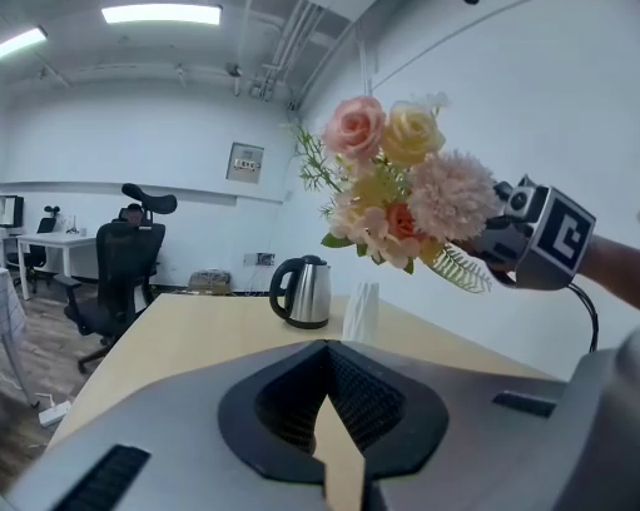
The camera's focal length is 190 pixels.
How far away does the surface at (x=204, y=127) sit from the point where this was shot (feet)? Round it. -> 7 feet
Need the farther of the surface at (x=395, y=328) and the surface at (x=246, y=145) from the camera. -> the surface at (x=246, y=145)
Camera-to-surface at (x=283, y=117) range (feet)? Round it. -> 8 feet
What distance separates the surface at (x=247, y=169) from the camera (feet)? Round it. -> 8 feet
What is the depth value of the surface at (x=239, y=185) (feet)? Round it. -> 8 feet
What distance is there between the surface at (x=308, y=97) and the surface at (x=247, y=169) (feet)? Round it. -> 4 feet
